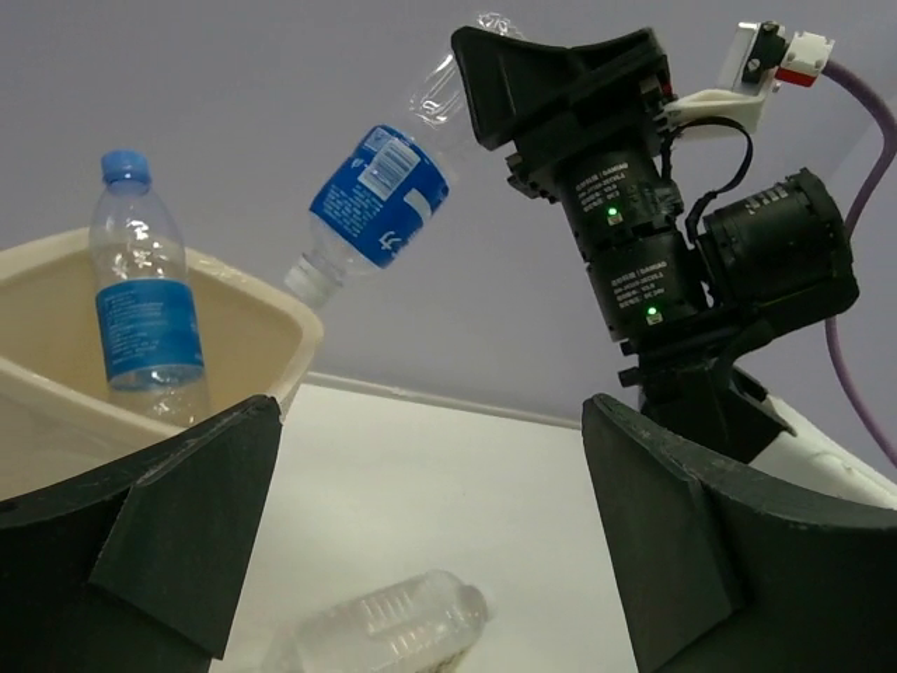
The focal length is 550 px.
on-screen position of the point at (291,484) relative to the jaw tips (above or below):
below
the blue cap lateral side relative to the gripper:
left
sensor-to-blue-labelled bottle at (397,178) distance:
12.6 inches
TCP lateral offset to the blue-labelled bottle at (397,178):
1.0 inches to the left
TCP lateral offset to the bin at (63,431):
8.1 inches to the left
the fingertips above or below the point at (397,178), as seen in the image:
below
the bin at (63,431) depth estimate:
11.6 inches
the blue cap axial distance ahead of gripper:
10.9 inches
